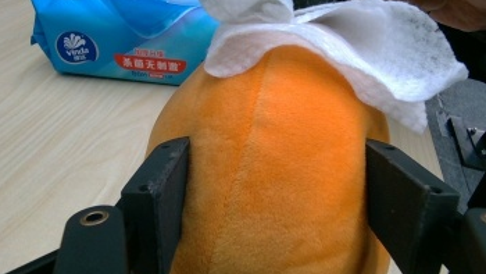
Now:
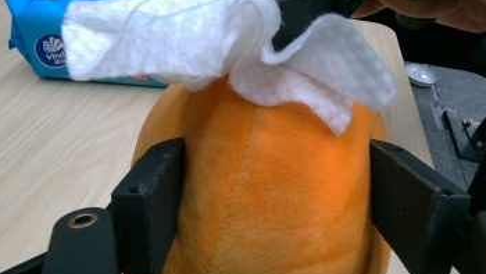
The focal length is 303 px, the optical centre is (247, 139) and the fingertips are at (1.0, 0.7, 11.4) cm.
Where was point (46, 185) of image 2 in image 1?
[66, 176]
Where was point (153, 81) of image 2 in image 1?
[168, 78]
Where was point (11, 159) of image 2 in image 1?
[32, 149]
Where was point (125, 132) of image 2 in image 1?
[141, 127]
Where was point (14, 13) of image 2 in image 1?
[38, 10]
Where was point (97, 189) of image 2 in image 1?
[115, 181]
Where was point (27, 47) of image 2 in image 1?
[48, 44]
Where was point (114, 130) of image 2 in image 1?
[130, 124]
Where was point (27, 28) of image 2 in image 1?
[49, 25]
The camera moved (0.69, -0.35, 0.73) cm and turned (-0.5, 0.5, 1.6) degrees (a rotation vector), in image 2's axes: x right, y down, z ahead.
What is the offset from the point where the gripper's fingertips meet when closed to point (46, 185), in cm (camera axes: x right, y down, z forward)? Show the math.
Same point in image 1: (66, 176)
Lens distortion: small
With the camera's turn undone = (66, 176) rotated by (0.5, -0.5, -1.6) degrees = (64, 179)
Shift in x = 64 - 46 = 18 px
Pixels from centre = 64 - 247 = -183 px
Depth = (focal length * move right - pixels from centre * move ahead) / shift = (303 * 0.69 - (-183) * 0.73) / 18 = (209.07 - (-133.59)) / 18 = 342.66 / 18 = 19.0 cm
Right of the camera: about -12.7 cm
Down from the camera: about 3.0 cm
Offset = (right, down, depth) - fingertips = (-12.7, 3.0, 19.0) - (1.0, 0.7, 11.4) = (-13.7, 2.3, 7.6) cm
Between the fingers? no
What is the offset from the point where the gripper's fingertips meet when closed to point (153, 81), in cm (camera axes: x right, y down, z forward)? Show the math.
Same point in image 1: (168, 78)
Lens distortion: small
With the camera's turn undone = (168, 78) rotated by (0.5, -0.5, -1.6) degrees = (163, 77)
Shift in x = 163 - 153 = 10 px
Pixels from centre = 163 - 247 = -84 px
Depth = (focal length * move right - pixels from centre * move ahead) / shift = (303 * 0.69 - (-84) * 0.73) / 10 = (209.07 - (-61.32)) / 10 = 270.39 / 10 = 27.0 cm
Right of the camera = (x - centre x) * depth / focal length = (153 - 247) * 27.0 / 303 = -8.4 cm
Down from the camera = (y - centre y) * depth / focal length = (81 - 139) * 27.0 / 303 = -5.2 cm
Offset = (right, down, depth) - fingertips = (-8.4, -5.2, 27.0) - (1.0, 0.7, 11.4) = (-9.4, -5.9, 15.6) cm
Between the fingers? no
